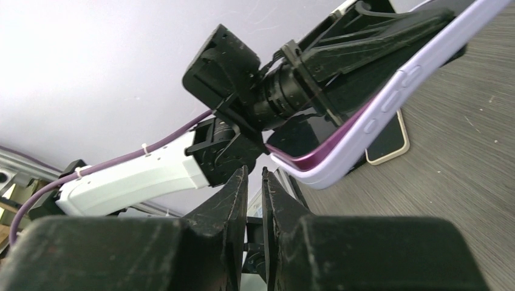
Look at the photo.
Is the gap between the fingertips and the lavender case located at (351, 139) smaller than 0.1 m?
yes
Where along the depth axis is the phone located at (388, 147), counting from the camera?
0.446 m
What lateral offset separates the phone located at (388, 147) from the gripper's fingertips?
right: 0.224 m
